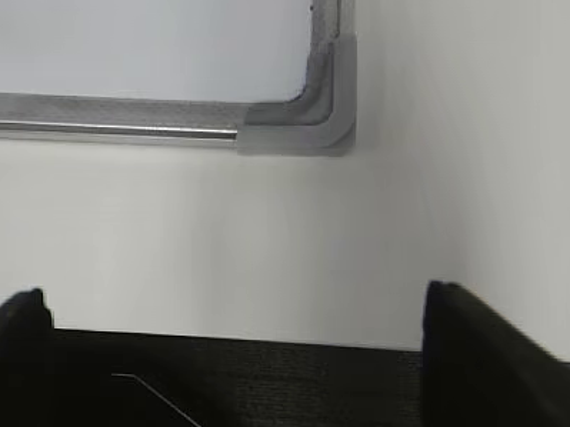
[INFO] distance from camera to pixel column 277, row 213: 28.9 cm.
[INFO] z offset pixel column 159, row 339 from pixel column 10, row 386: 19.6 cm.
[INFO] camera-to-pixel column 327, row 53 distance: 28.6 cm.
[INFO] range to pixel column 90, row 26: 29.1 cm.
[INFO] camera-to-pixel column 269, row 286 distance: 28.6 cm.
[INFO] depth at pixel column 387, row 182: 29.2 cm.
